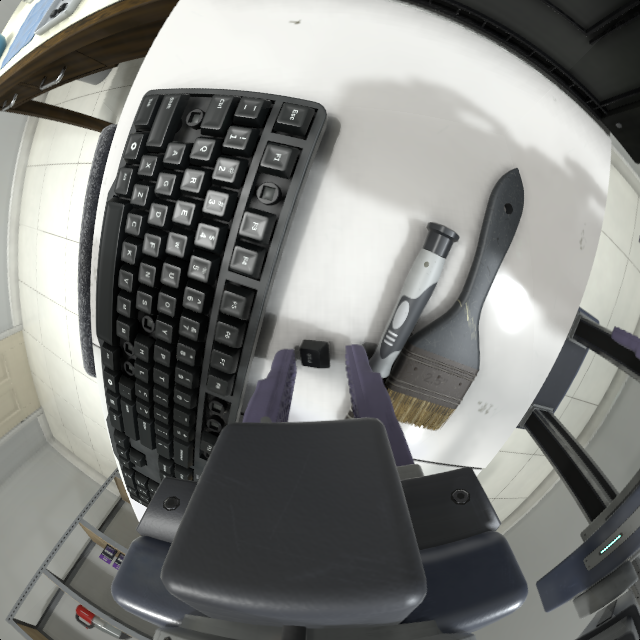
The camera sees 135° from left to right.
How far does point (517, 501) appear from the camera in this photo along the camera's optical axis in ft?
4.060

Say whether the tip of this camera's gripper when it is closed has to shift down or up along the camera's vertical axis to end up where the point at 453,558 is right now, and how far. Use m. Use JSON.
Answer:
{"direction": "down", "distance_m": 0.019}

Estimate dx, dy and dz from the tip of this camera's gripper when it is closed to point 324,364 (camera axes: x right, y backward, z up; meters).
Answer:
(0.002, -0.001, -0.003)

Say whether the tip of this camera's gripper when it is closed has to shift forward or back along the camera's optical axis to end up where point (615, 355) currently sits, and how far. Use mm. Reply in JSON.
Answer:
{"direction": "forward", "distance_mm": 252}

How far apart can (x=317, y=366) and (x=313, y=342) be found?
1.5 cm

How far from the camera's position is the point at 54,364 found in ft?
4.051

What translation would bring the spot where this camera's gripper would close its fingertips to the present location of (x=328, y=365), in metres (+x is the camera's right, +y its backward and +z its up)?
(0.005, -0.003, -0.005)

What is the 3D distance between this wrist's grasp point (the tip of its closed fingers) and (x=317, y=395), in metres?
0.036

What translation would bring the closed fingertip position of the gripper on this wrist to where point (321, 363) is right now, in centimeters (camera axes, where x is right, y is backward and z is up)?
(0.1, 0.1, -0.3)

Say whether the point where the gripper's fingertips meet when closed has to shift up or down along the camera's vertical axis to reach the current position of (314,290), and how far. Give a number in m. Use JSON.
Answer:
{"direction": "up", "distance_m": 0.042}

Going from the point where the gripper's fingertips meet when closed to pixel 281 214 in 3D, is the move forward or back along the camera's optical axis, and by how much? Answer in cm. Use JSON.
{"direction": "back", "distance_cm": 3.0}

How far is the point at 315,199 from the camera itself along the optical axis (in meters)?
0.148

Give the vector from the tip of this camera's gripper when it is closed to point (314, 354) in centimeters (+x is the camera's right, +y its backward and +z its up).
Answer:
(-0.4, 0.1, 0.3)

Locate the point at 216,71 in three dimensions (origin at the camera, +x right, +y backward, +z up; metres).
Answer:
(-0.071, -0.122, 0.171)

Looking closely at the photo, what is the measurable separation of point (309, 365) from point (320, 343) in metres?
0.016

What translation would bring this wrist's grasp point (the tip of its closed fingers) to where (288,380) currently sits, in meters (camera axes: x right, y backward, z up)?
(-0.016, 0.032, -0.006)

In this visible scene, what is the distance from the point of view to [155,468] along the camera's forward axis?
8.63 inches

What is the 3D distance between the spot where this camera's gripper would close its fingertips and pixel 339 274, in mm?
53

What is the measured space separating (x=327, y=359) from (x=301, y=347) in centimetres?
1.8

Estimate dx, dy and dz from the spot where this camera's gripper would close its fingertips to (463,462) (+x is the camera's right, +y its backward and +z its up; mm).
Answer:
(130, -33, -105)
